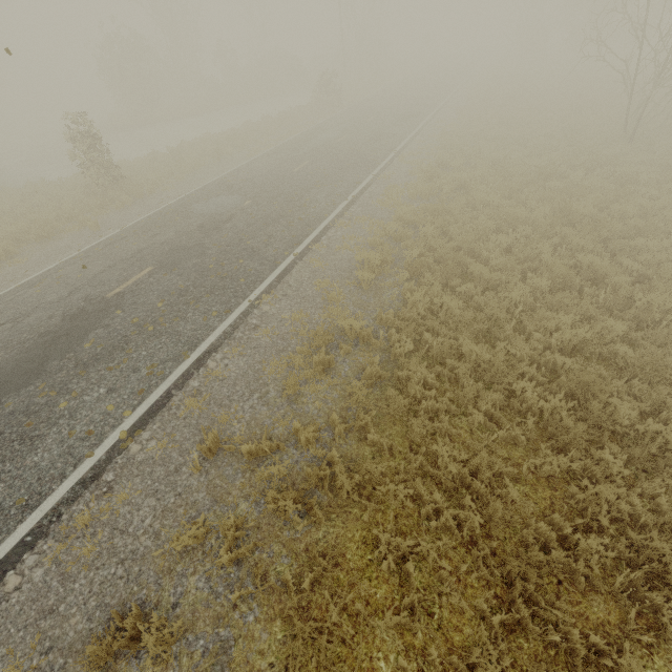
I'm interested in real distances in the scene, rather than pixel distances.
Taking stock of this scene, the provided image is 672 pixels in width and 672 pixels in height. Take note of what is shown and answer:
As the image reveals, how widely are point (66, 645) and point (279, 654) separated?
2.50m

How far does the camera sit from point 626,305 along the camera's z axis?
7.41 m

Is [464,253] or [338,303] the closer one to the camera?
[338,303]

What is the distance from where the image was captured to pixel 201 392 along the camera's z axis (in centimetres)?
656

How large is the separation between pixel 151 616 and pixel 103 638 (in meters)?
0.54

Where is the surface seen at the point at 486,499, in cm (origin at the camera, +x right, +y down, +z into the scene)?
(215, 233, 479)

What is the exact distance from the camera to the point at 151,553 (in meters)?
4.55

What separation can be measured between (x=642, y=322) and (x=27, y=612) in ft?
37.0

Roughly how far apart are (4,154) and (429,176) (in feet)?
107

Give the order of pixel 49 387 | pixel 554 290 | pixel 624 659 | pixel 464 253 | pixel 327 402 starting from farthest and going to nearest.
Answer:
pixel 464 253 → pixel 554 290 → pixel 49 387 → pixel 327 402 → pixel 624 659

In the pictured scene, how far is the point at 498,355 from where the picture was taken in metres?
6.06

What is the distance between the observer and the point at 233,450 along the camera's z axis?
559 cm

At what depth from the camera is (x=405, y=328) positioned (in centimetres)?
725

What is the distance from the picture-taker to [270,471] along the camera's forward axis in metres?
5.28

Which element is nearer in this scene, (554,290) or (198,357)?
(198,357)

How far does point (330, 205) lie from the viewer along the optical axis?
40.9ft

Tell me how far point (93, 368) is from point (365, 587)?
6.53m

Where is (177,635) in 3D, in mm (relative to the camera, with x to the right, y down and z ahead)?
(-1838, 3487, 3908)

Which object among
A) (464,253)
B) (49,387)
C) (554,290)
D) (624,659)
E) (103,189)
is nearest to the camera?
(624,659)

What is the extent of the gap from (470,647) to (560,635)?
3.05 ft

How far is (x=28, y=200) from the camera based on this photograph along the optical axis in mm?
15445

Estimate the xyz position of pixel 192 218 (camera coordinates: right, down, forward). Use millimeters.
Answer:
(-5239, -4279, 12281)

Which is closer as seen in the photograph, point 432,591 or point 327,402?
point 432,591
